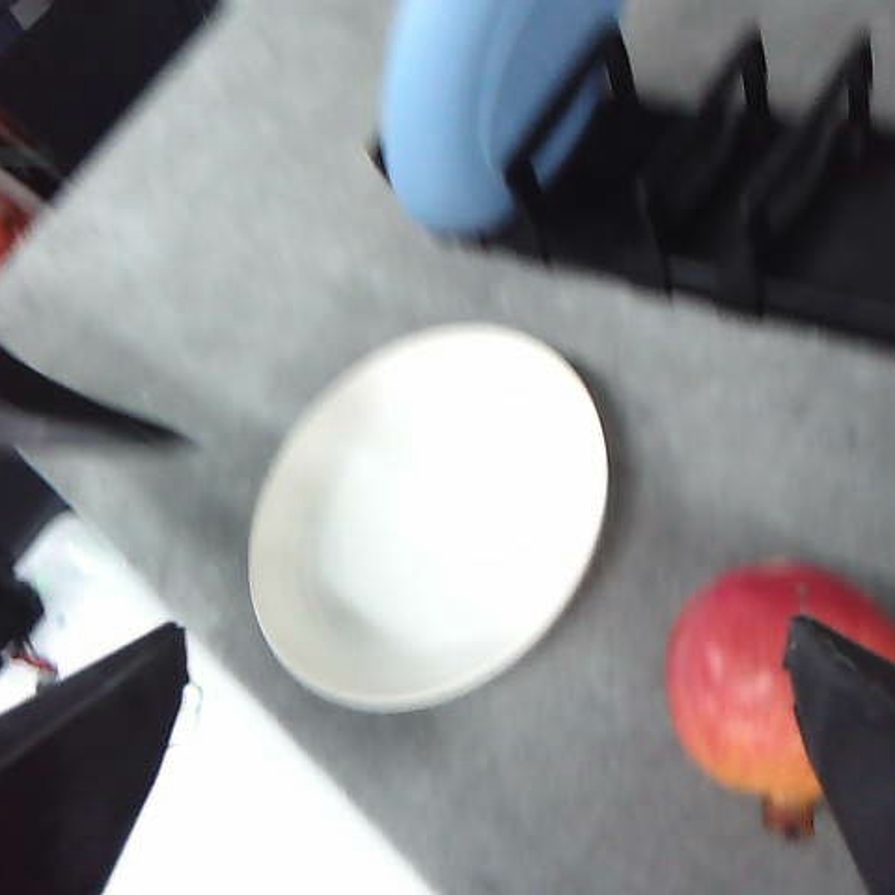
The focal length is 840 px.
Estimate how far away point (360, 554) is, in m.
0.441
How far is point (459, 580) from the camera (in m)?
0.408
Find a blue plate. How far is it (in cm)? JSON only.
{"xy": [474, 73], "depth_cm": 37.0}
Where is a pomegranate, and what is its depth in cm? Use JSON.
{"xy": [729, 698], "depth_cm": 27.0}
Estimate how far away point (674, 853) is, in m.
0.316
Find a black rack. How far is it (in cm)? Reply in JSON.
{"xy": [830, 219], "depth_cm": 40.7}
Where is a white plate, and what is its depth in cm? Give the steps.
Pixel: (427, 521)
Opposite edges: (283, 663), (573, 373)
Span in the image = sqrt((573 - 283)^2 + (663 - 373)^2) = 410 px
Physical span: about 19.9 cm
Depth = focal length * physical span / span in the image = 840 * 19.9 / 410 = 40.8 cm
